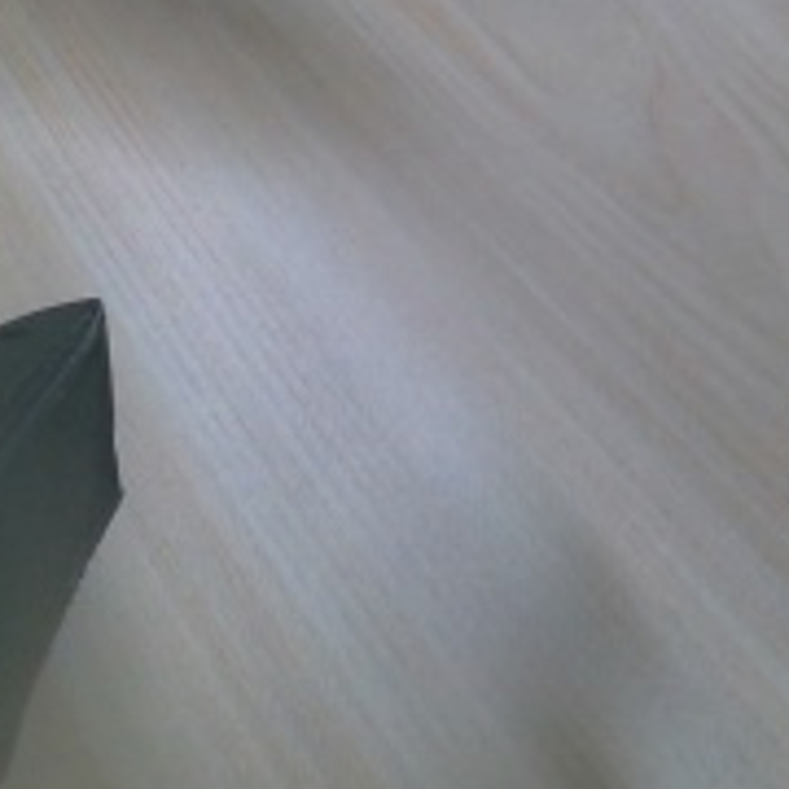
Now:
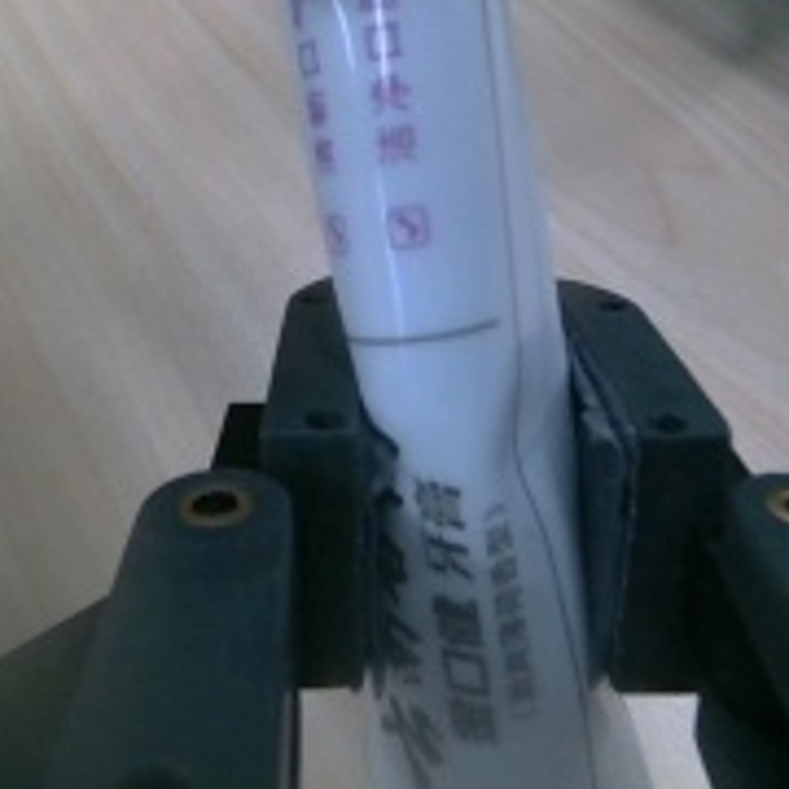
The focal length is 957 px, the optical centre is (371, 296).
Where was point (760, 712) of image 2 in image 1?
on the gripper
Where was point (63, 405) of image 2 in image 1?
out of view
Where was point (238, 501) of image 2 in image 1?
on the gripper
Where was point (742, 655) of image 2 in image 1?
on the gripper
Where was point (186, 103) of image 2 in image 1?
out of view
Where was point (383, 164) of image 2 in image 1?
out of view
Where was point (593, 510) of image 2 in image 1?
on the gripper
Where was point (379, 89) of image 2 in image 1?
out of view
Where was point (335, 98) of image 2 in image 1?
out of view
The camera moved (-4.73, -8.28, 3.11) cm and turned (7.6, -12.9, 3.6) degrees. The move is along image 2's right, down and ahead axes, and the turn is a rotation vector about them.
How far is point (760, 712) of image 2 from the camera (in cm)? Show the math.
Match in image 1: it moves with the camera, so can't triangulate
Estimated depth ≈ 6.6 cm
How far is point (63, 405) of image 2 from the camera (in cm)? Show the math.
Match in image 1: out of view, so can't triangulate
Estimated depth ≈ 21.3 cm
